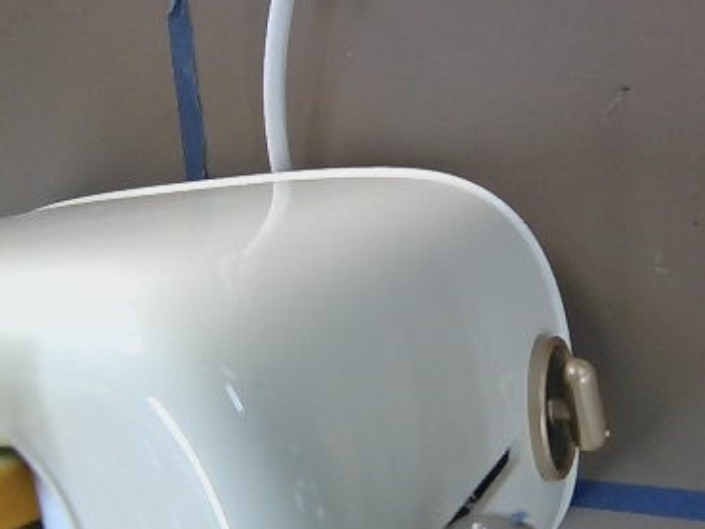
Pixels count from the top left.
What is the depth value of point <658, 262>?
around 26.1 centimetres
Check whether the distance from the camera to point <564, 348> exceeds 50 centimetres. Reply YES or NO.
NO
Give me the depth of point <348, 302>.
around 17.6 centimetres
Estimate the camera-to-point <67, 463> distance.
around 15.2 centimetres
